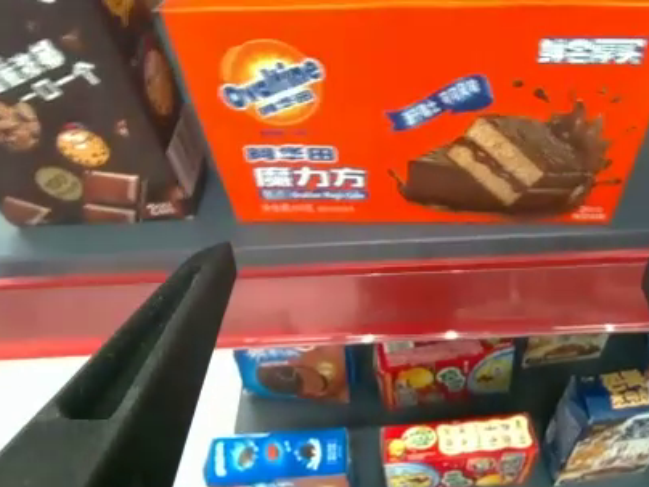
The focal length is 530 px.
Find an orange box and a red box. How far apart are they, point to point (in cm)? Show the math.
Orange box: pixel (405, 111), depth ≈ 19.3 cm
Red box: pixel (458, 455), depth ≈ 48.4 cm
Gap across the image ≈ 22.3 cm
Depth gap = 48.4 - 19.3 = 29.1 cm
Distance = √(gap across the image² + depth gap²) = √(22.3² + 29.1²) = 36.7 cm
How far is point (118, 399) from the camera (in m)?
0.09
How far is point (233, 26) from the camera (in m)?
0.17
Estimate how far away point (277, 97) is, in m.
0.19
